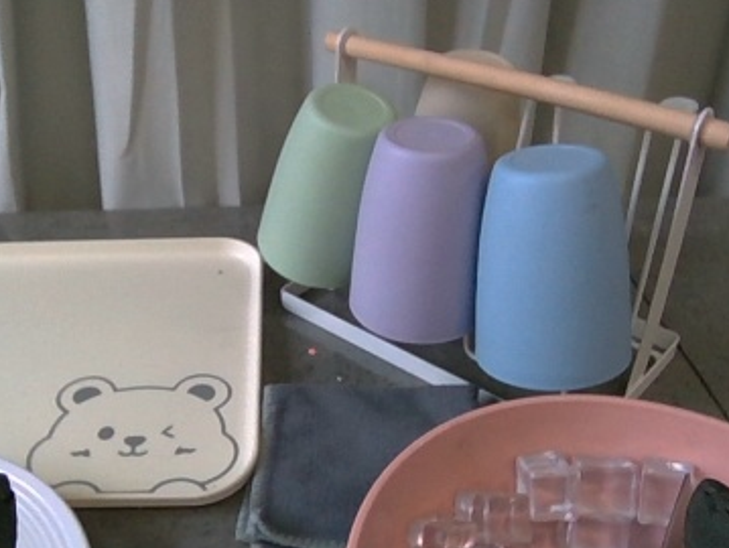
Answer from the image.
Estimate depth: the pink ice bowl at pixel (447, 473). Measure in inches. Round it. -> 13 in
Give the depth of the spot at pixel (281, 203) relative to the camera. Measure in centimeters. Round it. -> 48 cm
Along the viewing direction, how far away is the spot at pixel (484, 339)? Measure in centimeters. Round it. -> 42 cm
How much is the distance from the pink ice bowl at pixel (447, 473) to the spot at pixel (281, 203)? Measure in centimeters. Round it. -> 21 cm
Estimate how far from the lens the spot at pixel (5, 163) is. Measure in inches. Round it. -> 25 in
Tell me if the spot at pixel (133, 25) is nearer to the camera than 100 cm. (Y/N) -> Y
